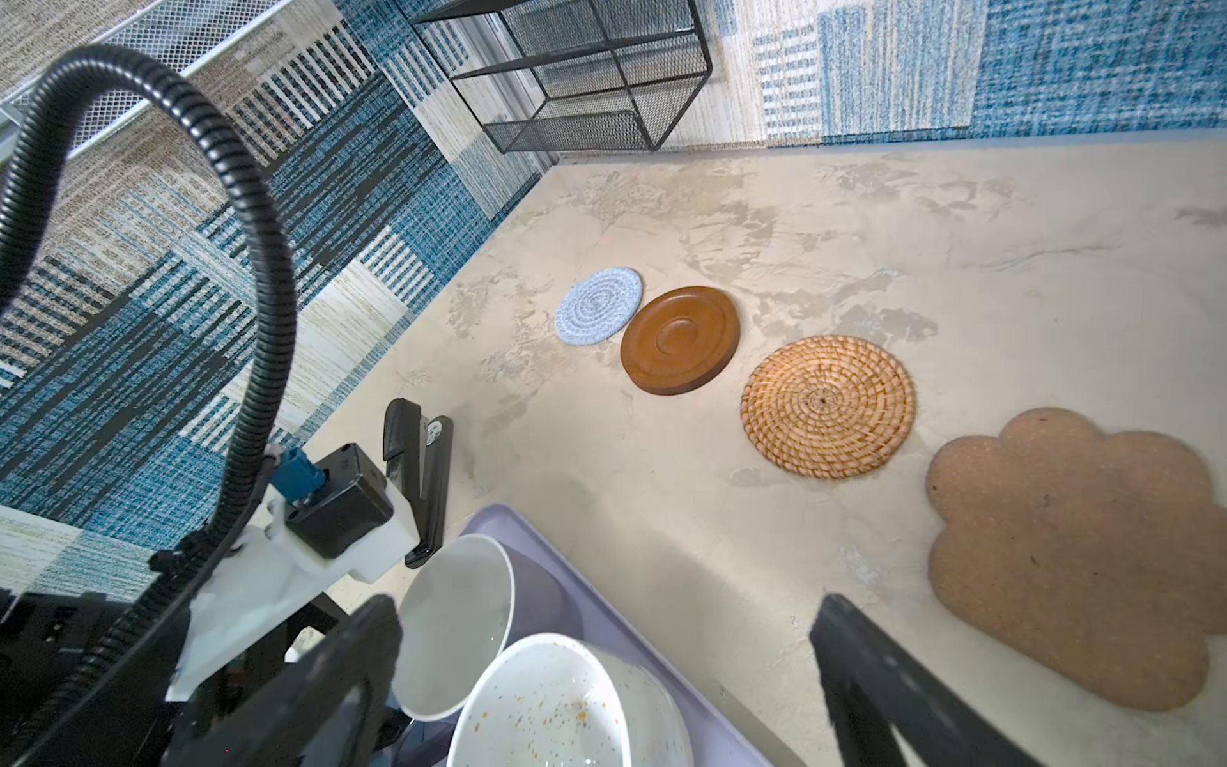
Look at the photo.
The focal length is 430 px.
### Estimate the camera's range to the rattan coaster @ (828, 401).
Around 0.298 meters.

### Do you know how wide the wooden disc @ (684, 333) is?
Around 0.107 meters.

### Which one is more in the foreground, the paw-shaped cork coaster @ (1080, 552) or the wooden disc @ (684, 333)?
The paw-shaped cork coaster.

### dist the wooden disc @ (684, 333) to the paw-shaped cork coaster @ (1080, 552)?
Around 0.268 meters.

